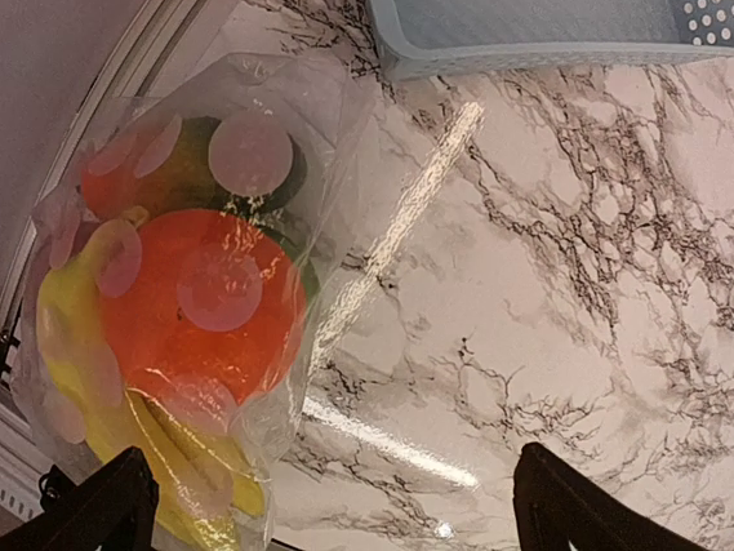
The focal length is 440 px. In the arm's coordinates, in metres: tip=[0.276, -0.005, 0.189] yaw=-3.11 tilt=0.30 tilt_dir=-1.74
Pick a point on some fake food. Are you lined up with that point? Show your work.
Fake food: at (199, 306)
Spot straight below the gripper: (316, 296)
Gap right in the picture ≈ -0.038 m
Gap up in the picture ≈ 0.032 m, ignoring height (the point only appears below the landing spot because of the viewpoint)
Picture right, in the arm's axes = (cos(yaw), sin(yaw)) = (cos(-3.11), sin(-3.11)) = (-1.000, -0.032)
Picture up, in the arm's axes = (-sin(yaw), cos(yaw)) = (0.032, -1.000)
Move = gap right × picture right + gap up × picture up = -0.038 × (-1.000, -0.032) + 0.032 × (0.032, -1.000) = (0.039, -0.031) m
Goal = tip + move = (0.276, -0.005) + (0.039, -0.031) = (0.315, -0.036) m
Distance to move = √(0.039² + (-0.031)²) = 0.050 m
Lined up (within 0.02 m)? 0.050 ≥ 0.02, so no
